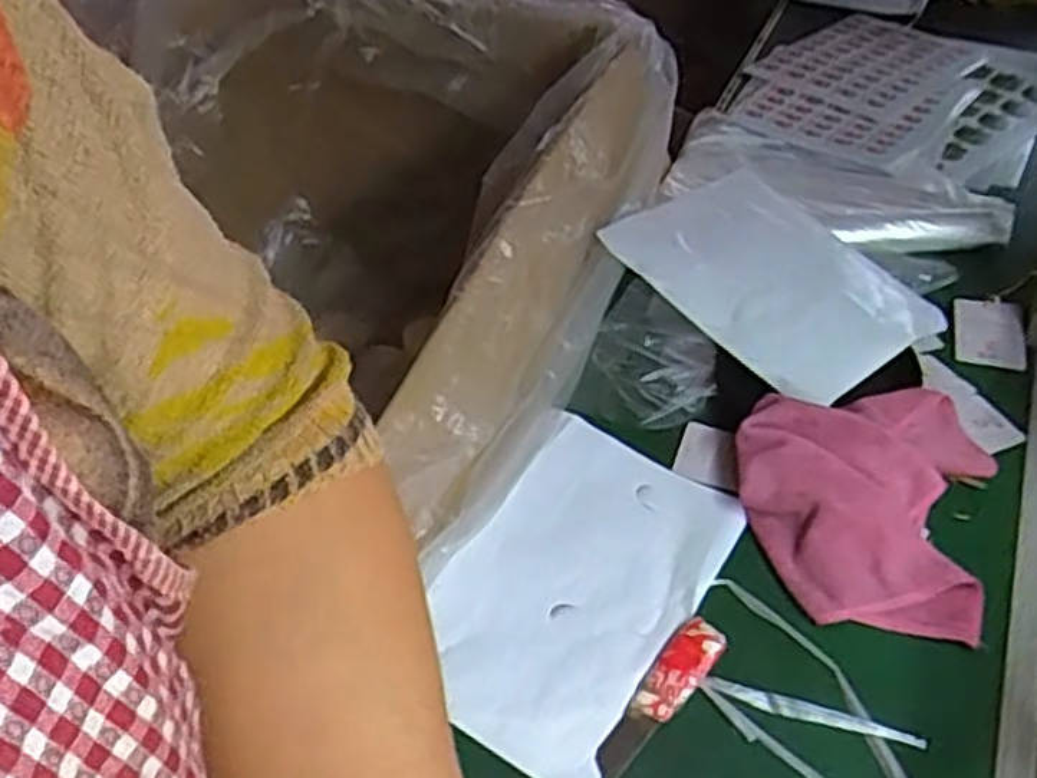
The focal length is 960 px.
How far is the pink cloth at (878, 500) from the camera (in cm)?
60.8
